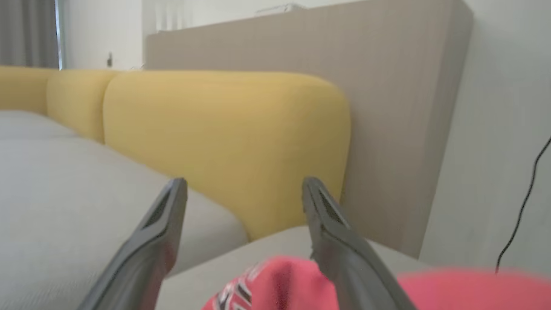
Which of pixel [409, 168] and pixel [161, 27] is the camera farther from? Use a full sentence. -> Of pixel [409, 168] and pixel [161, 27], the camera is farther from pixel [161, 27].
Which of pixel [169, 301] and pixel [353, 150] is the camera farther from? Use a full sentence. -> Of pixel [169, 301] and pixel [353, 150], the camera is farther from pixel [353, 150].
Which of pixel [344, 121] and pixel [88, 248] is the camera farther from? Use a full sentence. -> Of pixel [344, 121] and pixel [88, 248], the camera is farther from pixel [344, 121].
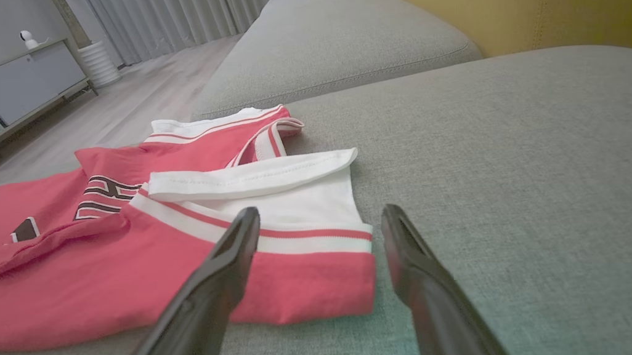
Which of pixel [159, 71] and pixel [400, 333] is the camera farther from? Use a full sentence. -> Of pixel [159, 71] and pixel [400, 333], the camera is farther from pixel [159, 71].
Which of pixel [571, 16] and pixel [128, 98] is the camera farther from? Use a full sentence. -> Of pixel [571, 16] and pixel [128, 98], the camera is farther from pixel [128, 98].
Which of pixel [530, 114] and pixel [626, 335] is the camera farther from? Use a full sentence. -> Of pixel [530, 114] and pixel [626, 335], the camera is farther from pixel [530, 114].
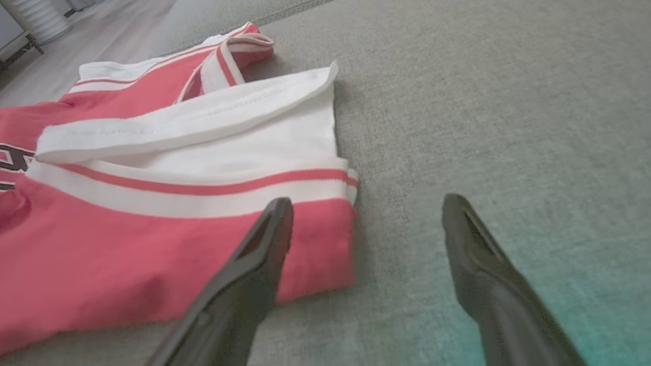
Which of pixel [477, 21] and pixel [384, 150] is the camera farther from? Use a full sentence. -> Of pixel [477, 21] and pixel [384, 150], the camera is farther from pixel [477, 21].
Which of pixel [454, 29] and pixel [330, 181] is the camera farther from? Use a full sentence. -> Of pixel [454, 29] and pixel [330, 181], the camera is farther from pixel [454, 29].
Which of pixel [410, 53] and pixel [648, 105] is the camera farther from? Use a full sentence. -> Of pixel [410, 53] and pixel [648, 105], the camera is farther from pixel [410, 53].
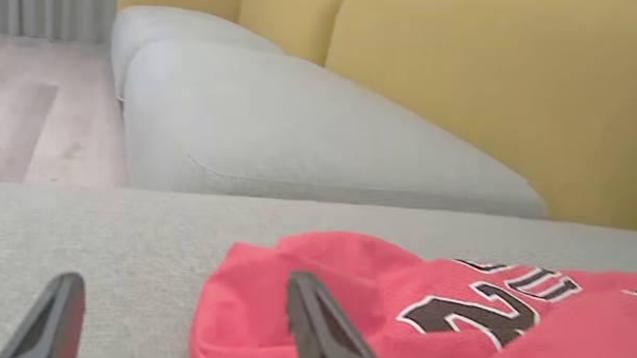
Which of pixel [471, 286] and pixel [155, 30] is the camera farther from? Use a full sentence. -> Of pixel [471, 286] and pixel [155, 30], the camera is farther from pixel [155, 30].
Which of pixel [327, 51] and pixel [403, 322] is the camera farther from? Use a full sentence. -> Of pixel [327, 51] and pixel [403, 322], the camera is farther from pixel [327, 51].
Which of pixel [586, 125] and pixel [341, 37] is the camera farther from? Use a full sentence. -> Of pixel [586, 125] and pixel [341, 37], the camera is farther from pixel [341, 37].
